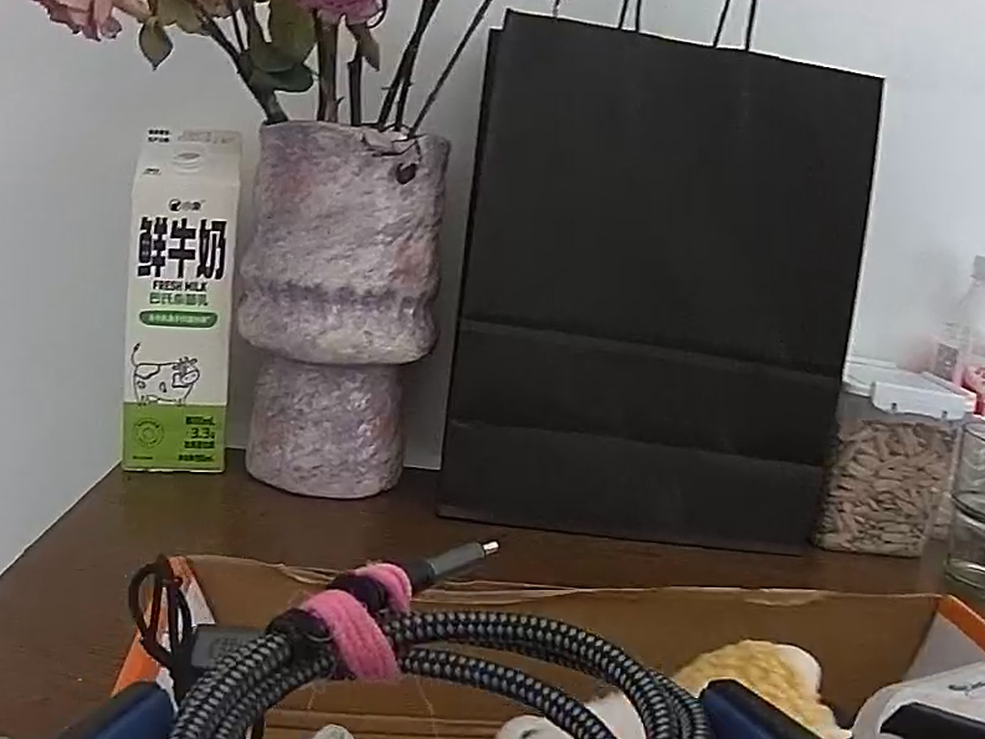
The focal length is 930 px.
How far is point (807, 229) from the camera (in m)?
0.544
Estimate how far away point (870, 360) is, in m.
0.672
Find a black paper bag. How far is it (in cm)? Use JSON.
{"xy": [668, 203], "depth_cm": 55.5}
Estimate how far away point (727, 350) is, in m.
0.572
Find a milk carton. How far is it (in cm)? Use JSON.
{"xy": [179, 258], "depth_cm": 58.1}
